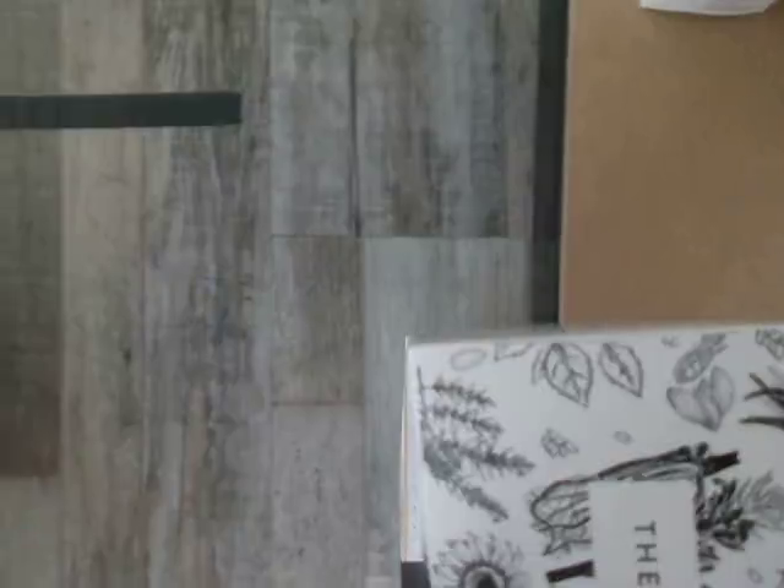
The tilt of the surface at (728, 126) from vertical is 89°.
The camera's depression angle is 89°.
